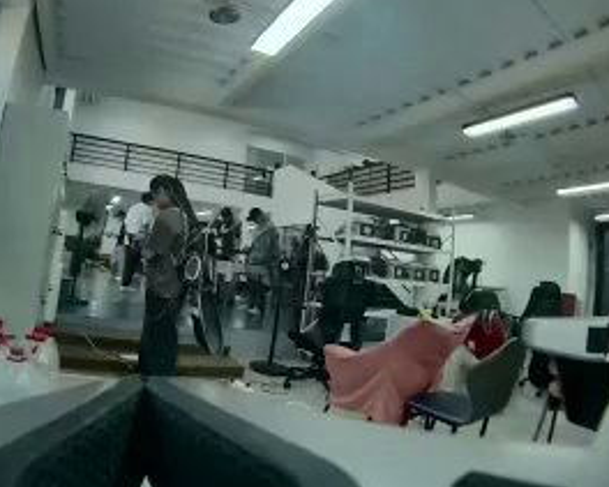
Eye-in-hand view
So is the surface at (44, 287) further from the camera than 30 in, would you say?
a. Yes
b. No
a
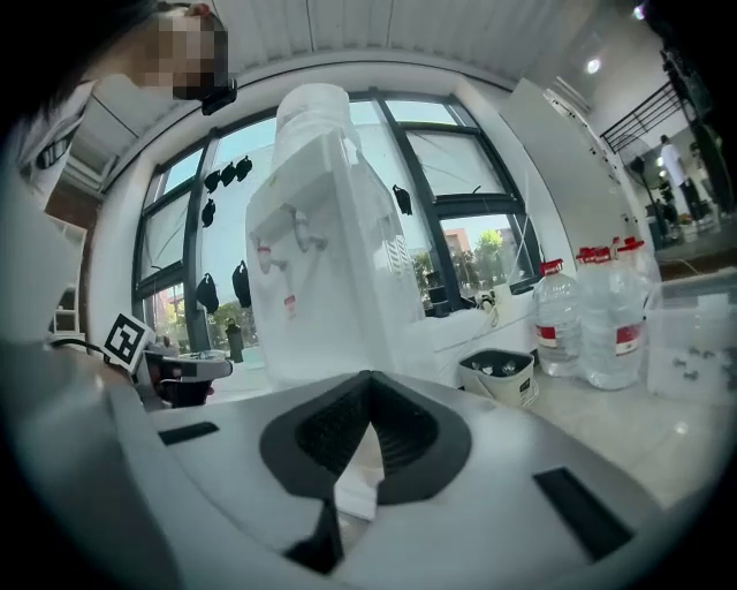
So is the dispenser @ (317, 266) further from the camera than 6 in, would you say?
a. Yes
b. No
a
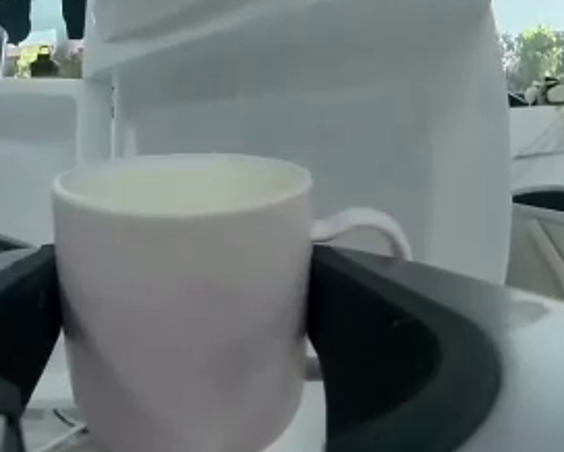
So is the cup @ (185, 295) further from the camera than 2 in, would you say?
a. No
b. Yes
b
